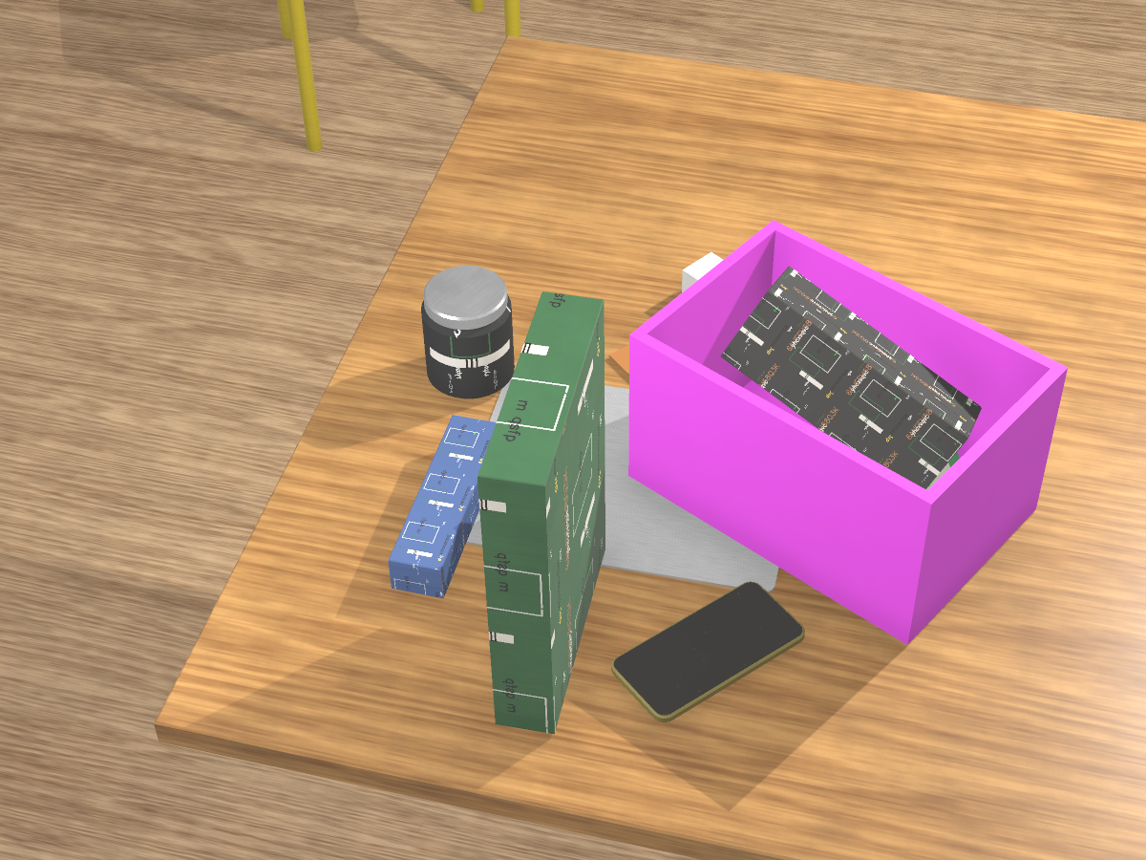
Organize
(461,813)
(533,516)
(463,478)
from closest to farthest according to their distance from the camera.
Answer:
(533,516) < (463,478) < (461,813)

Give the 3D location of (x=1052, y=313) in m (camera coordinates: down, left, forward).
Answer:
(-0.113, -0.468, 1.886)

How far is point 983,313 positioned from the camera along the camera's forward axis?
188.8cm

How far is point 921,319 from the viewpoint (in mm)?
1650

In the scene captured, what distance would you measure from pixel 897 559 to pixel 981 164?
0.668 metres

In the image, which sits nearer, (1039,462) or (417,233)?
(1039,462)

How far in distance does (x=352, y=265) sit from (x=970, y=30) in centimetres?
135.1

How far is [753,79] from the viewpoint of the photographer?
217.5 centimetres

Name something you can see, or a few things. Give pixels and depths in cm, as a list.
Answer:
- box (851, 380): 158.5 cm
- jar (468, 332): 174.8 cm

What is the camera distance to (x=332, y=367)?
10.273 feet

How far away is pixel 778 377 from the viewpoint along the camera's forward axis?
5.269 ft

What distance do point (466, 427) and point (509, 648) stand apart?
0.314 m

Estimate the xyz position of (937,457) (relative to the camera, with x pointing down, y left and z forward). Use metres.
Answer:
(0.022, -0.299, 1.583)

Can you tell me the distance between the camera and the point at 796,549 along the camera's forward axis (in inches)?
63.99

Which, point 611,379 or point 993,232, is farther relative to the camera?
point 993,232

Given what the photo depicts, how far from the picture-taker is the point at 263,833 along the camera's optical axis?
2502 millimetres

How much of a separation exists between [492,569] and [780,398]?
13.15 inches

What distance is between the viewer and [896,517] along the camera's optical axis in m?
1.512
